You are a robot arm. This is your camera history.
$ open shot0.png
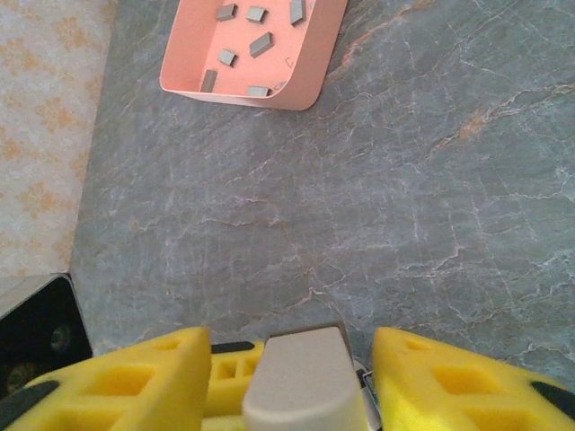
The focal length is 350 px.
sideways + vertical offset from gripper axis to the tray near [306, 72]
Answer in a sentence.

To center the tray near [306, 72] on the tool axis, the gripper moves 10 millimeters to the right and 53 millimeters up.

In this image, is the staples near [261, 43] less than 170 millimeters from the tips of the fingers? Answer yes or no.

no

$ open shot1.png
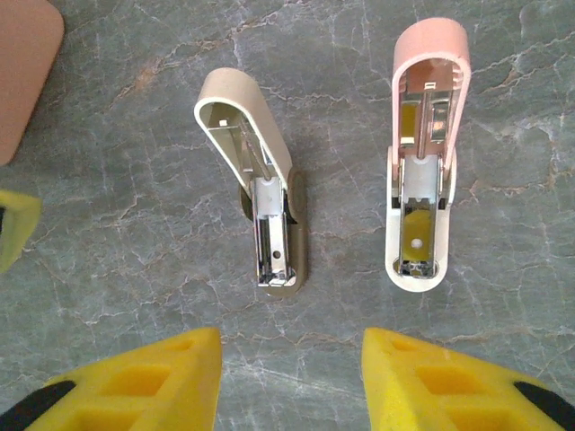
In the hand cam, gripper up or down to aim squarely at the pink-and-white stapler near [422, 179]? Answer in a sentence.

To be aimed dead at the pink-and-white stapler near [422, 179], I should move in my camera view up.

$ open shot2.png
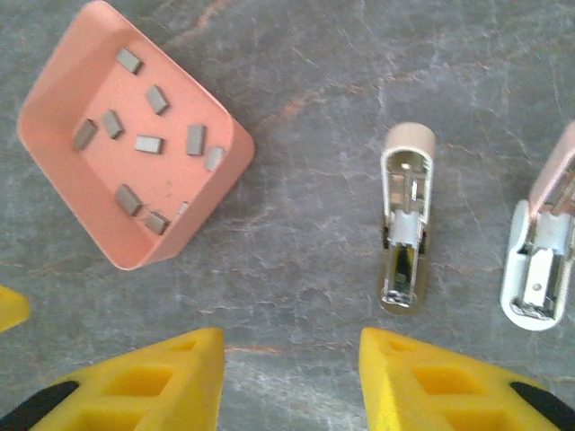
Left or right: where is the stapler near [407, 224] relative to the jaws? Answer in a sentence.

Measured against the claw, the stapler near [407, 224] lies right.

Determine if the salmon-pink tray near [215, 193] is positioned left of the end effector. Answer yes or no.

yes

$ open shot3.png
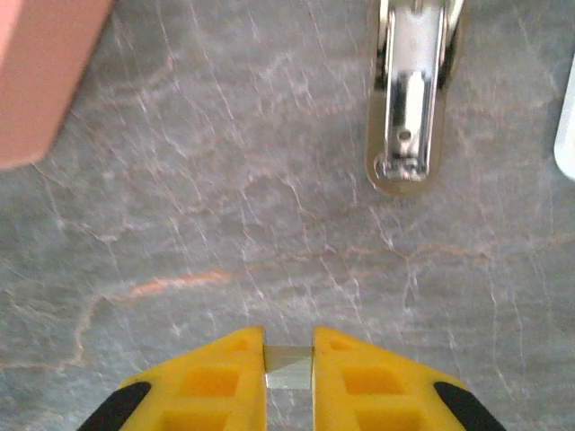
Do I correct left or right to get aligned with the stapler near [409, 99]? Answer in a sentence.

The side of the gripper that the stapler near [409, 99] is on is the right.

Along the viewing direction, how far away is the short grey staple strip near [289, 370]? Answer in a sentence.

The short grey staple strip near [289, 370] has a depth from the camera of 88 millimeters.

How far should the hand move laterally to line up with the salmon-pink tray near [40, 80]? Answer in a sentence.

Seen from the wrist camera, the salmon-pink tray near [40, 80] is offset from the fingertips by 95 millimeters to the left.

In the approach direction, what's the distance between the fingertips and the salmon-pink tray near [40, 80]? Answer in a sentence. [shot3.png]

Only counting the approach direction, the salmon-pink tray near [40, 80] is forward of the fingertip plane by 72 millimeters.

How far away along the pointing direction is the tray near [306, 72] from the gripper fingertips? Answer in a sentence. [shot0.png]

The fingertips would draw level with the tray near [306, 72] after a forward move of 205 millimeters.

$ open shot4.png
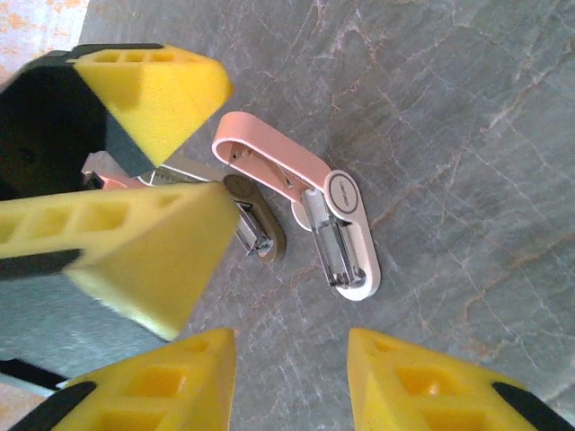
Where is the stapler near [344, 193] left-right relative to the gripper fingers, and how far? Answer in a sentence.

The left/right displacement of the stapler near [344, 193] relative to the tool tip is 26 millimeters to the right.

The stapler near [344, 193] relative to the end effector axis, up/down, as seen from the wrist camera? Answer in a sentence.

To bring the jaws onto the stapler near [344, 193] vertically in the wrist view, the gripper should travel 4 millimeters up.

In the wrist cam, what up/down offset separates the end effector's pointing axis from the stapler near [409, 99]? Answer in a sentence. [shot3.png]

For the arm to point straight at the stapler near [409, 99], its up/down shift in the gripper's own frame is 56 millimeters up.

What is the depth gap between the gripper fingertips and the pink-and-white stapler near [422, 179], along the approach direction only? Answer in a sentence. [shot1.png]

Projected onto the approach axis, the distance from the fingertips to the pink-and-white stapler near [422, 179] comes to 70 millimeters.

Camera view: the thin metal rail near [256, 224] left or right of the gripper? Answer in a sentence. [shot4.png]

To reach the thin metal rail near [256, 224], the hand has to go left.

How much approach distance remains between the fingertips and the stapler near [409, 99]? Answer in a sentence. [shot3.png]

The axial distance from the jaws to the stapler near [409, 99] is 51 millimeters.

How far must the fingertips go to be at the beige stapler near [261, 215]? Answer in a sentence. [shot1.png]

The distance separating the beige stapler near [261, 215] from the fingertips is 84 millimeters.

